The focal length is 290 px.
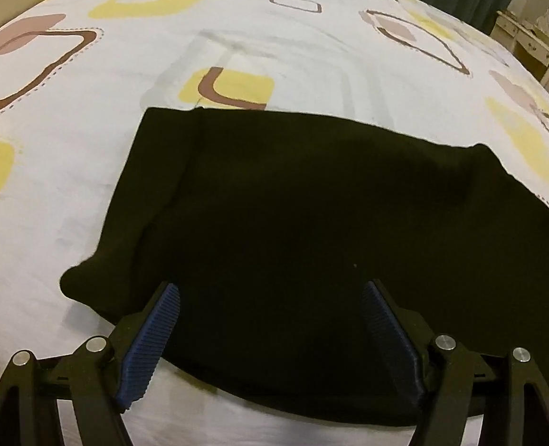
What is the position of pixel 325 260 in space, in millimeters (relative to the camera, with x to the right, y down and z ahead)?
(27, 20, 153)

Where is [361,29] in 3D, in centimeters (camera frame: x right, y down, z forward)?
(16.6, -36.1, 44.1)

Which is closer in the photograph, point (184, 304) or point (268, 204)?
point (184, 304)

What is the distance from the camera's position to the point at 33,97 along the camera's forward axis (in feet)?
0.688

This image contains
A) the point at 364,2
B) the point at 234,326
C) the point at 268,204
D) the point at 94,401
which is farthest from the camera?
the point at 364,2

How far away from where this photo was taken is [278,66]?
29.6 cm

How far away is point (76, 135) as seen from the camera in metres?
0.193

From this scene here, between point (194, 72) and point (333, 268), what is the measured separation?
0.243 metres

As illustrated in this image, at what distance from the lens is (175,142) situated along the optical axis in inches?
6.93

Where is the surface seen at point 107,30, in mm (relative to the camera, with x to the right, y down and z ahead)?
(-253, -288, 312)

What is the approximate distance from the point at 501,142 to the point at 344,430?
0.423 m

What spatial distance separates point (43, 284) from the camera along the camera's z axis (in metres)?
0.128

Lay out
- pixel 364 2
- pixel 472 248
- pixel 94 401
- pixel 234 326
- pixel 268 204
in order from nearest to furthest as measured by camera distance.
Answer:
pixel 94 401 → pixel 234 326 → pixel 268 204 → pixel 472 248 → pixel 364 2

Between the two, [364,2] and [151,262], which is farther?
[364,2]

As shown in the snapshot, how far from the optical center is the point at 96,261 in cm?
12.8

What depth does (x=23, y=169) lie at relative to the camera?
164mm

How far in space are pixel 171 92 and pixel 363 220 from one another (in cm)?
20.5

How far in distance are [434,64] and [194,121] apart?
0.488 meters

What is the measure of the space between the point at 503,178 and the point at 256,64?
0.294 meters

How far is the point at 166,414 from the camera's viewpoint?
0.364ft

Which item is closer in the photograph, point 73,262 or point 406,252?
point 73,262

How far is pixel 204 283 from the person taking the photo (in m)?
0.137

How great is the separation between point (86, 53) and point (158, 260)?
327 mm
